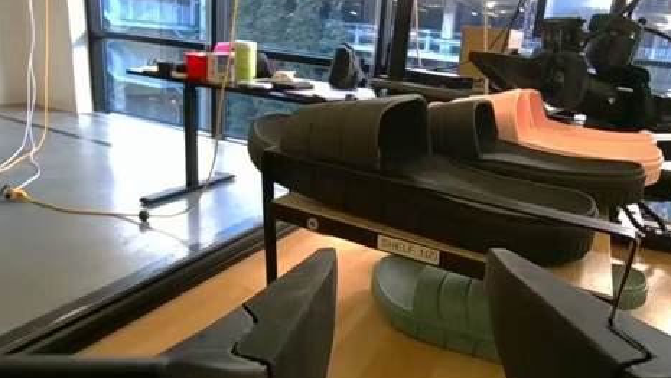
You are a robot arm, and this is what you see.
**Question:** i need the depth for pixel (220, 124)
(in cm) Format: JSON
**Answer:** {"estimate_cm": 354.7}

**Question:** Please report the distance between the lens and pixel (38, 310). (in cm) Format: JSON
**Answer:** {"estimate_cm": 181.8}

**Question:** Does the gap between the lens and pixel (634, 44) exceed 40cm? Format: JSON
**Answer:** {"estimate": true}

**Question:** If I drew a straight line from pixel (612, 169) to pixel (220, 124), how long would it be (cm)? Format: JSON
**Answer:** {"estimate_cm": 342.3}

